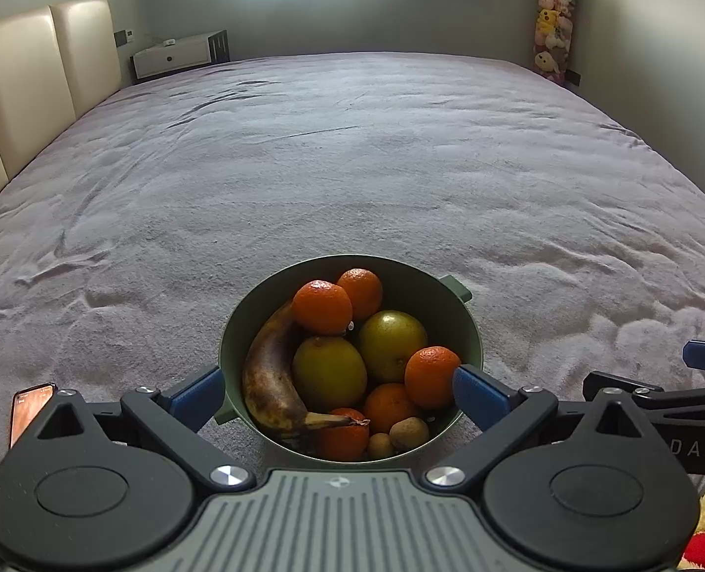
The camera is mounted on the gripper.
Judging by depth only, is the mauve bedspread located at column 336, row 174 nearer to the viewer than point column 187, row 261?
Nope
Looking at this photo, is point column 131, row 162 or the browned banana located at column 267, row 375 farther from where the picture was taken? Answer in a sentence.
The farther one is point column 131, row 162.
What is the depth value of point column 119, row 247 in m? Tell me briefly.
About 0.462 m from the camera.
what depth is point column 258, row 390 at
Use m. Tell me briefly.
0.251 m.
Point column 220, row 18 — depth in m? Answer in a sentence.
I'd estimate 1.701 m.
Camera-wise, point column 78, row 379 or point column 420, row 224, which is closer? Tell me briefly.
Point column 78, row 379.
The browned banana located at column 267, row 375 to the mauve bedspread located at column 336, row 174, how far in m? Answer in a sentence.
The distance is about 0.407 m.
